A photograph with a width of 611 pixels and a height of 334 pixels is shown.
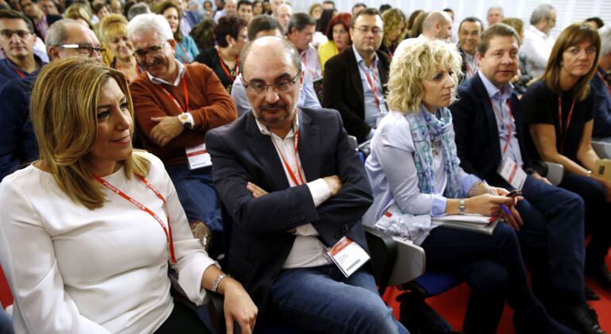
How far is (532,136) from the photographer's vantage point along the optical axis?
2.77 metres

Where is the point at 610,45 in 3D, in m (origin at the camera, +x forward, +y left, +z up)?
(3.17, -2.54, 1.01)

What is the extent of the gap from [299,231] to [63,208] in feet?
2.64

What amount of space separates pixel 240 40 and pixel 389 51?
168 cm

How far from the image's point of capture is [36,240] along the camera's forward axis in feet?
3.64

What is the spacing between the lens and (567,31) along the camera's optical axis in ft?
8.63

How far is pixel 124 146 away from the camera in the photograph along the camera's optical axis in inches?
50.8

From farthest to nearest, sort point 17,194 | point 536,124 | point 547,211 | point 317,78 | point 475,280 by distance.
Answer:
1. point 317,78
2. point 536,124
3. point 547,211
4. point 475,280
5. point 17,194

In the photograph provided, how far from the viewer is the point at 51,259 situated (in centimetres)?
115

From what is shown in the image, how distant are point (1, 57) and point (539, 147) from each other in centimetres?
428

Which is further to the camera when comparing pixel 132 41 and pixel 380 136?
pixel 132 41

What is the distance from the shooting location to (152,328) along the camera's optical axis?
4.33 feet

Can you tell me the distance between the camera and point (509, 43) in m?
2.45

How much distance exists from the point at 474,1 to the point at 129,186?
8821mm

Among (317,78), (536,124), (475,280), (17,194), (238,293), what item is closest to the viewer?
(17,194)

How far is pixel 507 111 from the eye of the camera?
2.54 m

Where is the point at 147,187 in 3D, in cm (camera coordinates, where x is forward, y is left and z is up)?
(140, 58, -8)

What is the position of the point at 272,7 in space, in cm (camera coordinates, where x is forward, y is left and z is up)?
(734, 64, 308)

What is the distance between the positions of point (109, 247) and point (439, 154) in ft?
5.33

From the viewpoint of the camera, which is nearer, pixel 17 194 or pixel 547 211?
pixel 17 194

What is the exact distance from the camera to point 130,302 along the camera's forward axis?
50.3 inches

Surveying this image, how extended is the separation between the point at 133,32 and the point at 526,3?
25.8 feet

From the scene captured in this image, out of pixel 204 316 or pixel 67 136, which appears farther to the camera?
pixel 204 316
